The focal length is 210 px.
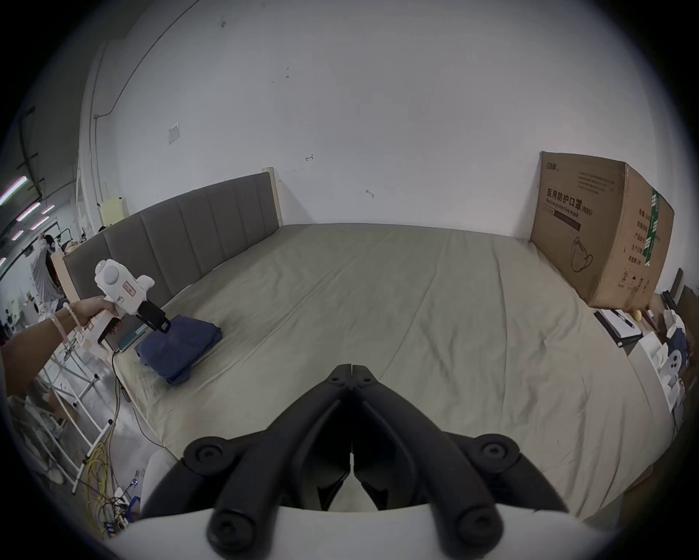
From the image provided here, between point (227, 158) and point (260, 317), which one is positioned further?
point (227, 158)

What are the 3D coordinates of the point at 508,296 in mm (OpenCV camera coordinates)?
(452, 46, 476)

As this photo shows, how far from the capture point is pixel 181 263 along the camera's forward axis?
63.9cm

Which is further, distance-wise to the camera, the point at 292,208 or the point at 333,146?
the point at 292,208

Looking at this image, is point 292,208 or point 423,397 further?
point 292,208

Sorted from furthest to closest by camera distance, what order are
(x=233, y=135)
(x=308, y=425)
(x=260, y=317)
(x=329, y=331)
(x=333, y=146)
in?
(x=233, y=135), (x=333, y=146), (x=260, y=317), (x=329, y=331), (x=308, y=425)

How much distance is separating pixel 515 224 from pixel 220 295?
138.6 cm

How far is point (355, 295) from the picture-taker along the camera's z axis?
54.6 cm

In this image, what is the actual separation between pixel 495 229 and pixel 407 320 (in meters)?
0.879

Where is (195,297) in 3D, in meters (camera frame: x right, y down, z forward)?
(-0.539, 0.060, 0.599)

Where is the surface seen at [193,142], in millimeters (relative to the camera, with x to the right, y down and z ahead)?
(-1279, -1133, 1137)

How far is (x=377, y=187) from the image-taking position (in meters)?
1.017

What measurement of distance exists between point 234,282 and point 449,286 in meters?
0.702

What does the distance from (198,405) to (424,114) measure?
1294 mm

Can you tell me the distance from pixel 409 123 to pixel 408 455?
1132 millimetres

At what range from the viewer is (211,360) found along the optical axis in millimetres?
370

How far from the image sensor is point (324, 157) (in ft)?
3.297

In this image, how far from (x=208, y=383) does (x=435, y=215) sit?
1.137m

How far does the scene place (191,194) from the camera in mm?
641

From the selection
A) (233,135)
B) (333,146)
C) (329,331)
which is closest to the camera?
(329,331)

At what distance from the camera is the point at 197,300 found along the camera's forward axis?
1.910 feet

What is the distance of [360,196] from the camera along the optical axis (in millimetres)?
1070

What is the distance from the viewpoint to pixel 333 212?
1.165 m
